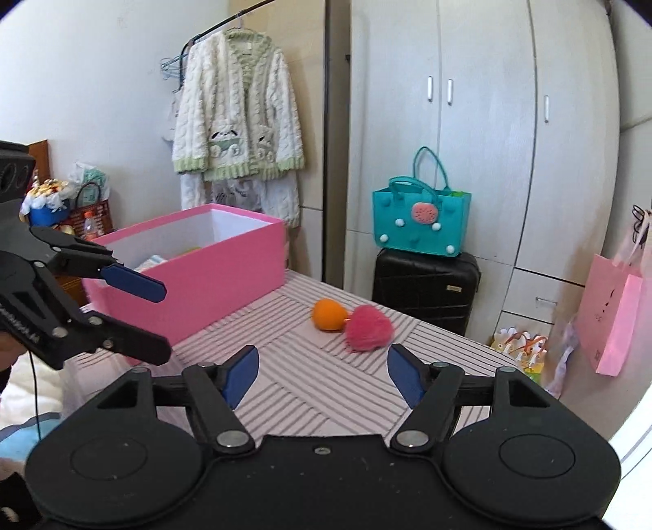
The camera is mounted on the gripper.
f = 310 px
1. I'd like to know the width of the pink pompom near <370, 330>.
57 millimetres
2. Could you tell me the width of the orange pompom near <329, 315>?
45 millimetres
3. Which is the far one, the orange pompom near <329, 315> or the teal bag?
The teal bag
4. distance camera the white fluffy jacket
1017 millimetres
